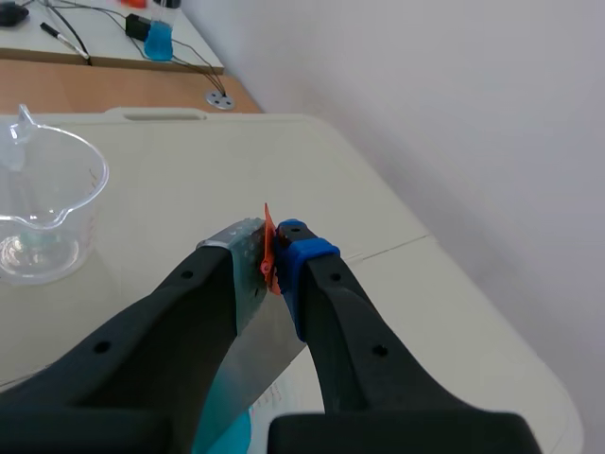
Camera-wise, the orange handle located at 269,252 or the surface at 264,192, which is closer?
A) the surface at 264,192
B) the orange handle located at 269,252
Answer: B) the orange handle located at 269,252
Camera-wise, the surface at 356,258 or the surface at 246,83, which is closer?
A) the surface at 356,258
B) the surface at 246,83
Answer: A) the surface at 356,258
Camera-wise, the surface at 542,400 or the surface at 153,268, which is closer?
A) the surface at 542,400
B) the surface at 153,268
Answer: B) the surface at 153,268
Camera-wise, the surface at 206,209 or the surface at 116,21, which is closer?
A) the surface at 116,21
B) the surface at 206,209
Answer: B) the surface at 206,209
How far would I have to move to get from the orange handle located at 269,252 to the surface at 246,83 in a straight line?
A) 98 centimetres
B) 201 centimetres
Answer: A) 98 centimetres
